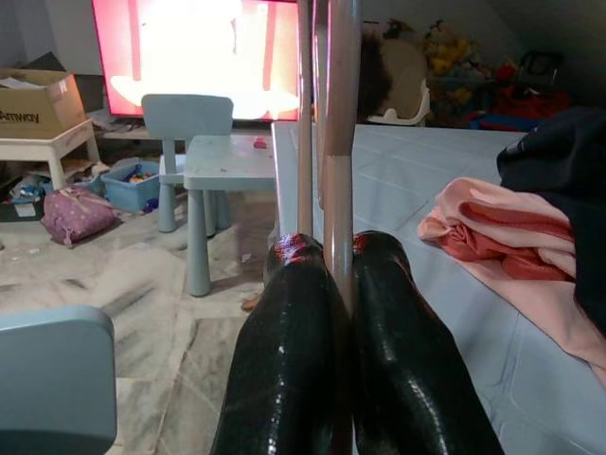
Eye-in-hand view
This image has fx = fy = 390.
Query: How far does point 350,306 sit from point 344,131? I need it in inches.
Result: 1.5 in.
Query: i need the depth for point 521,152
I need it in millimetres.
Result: 367 mm.
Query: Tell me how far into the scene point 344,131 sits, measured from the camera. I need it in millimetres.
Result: 83 mm.
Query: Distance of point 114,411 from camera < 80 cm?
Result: Yes.
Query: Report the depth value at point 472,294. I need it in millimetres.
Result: 255 mm.
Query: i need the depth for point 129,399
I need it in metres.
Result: 0.992 m.
